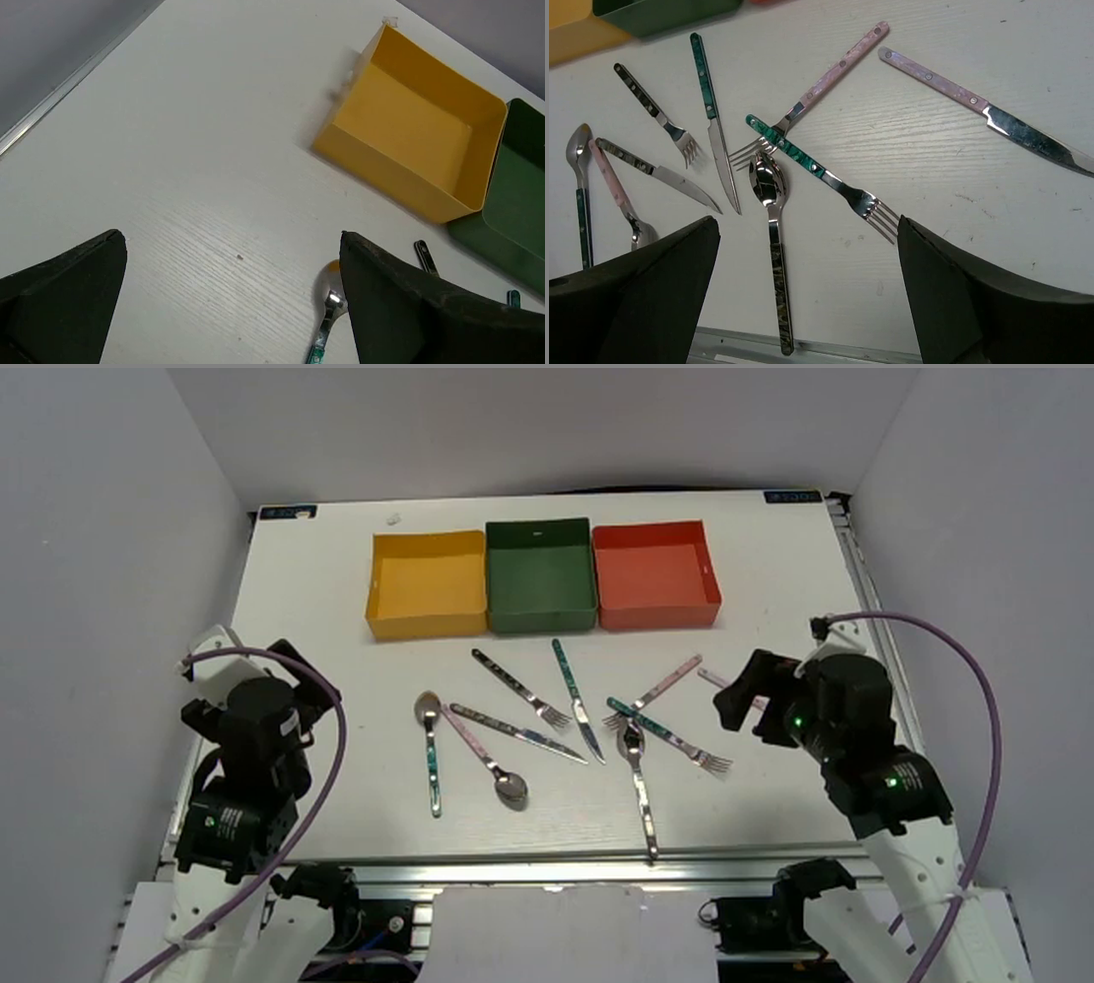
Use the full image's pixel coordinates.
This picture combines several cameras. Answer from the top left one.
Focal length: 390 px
- the teal spoon near (316, 360) sideways distance from gripper (inches): right by 3.0
- the yellow box near (411, 128) left-right relation to gripper: right
- end effector to the yellow box near (411, 128) axial (inches): 12.6
